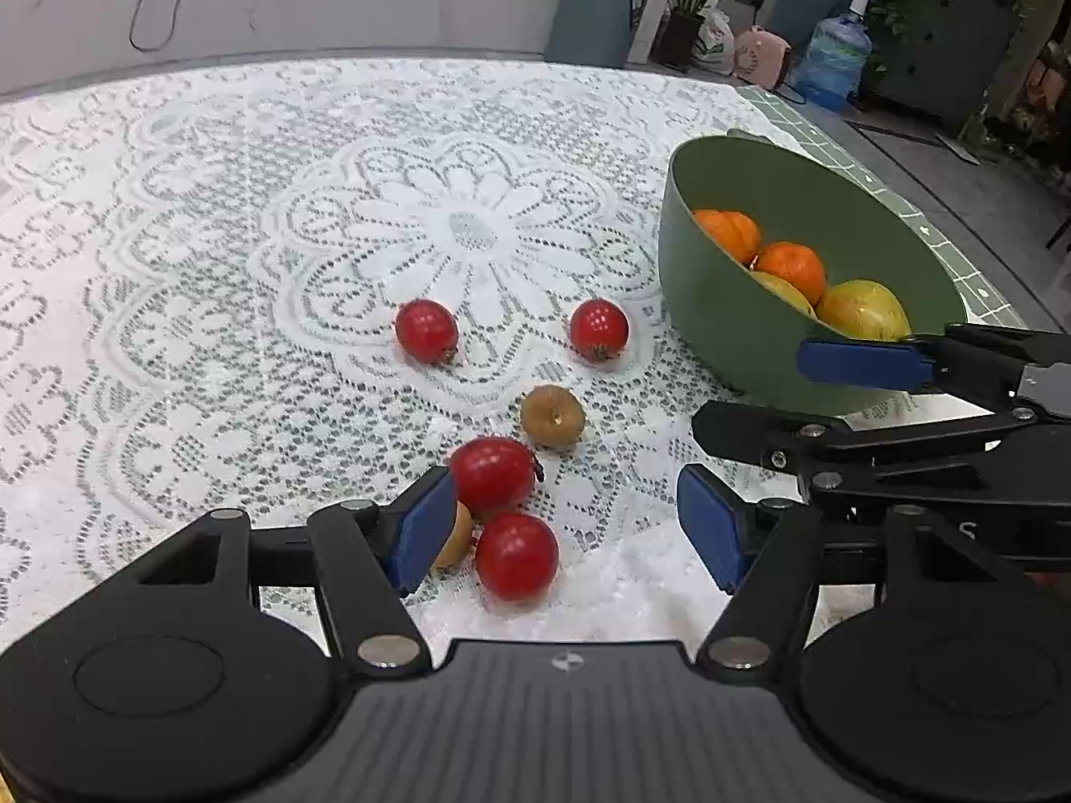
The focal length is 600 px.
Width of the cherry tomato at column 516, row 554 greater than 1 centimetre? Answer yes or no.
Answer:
Yes
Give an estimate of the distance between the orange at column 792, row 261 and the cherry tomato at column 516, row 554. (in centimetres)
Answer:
22.9 centimetres
